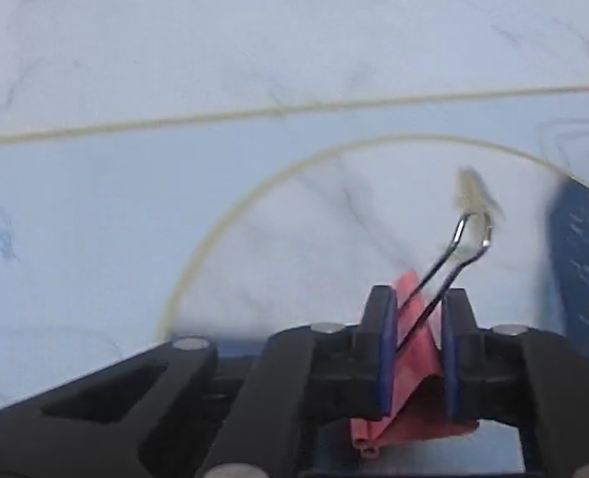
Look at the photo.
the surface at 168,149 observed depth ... 9.1 inches
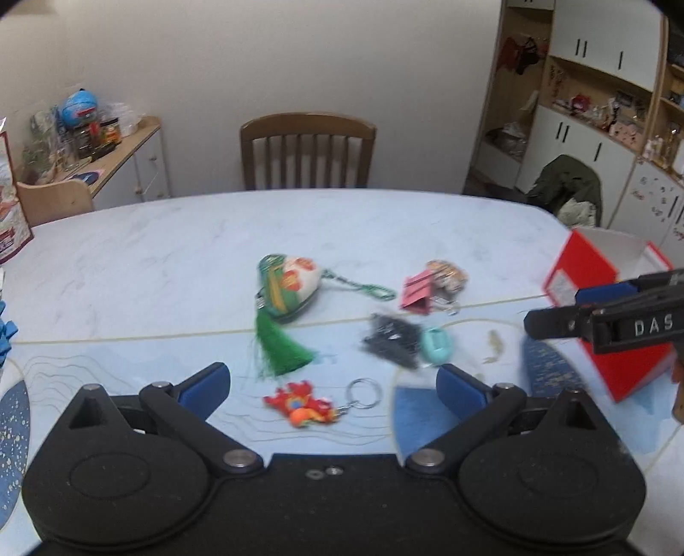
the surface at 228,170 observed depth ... 42.7 inches
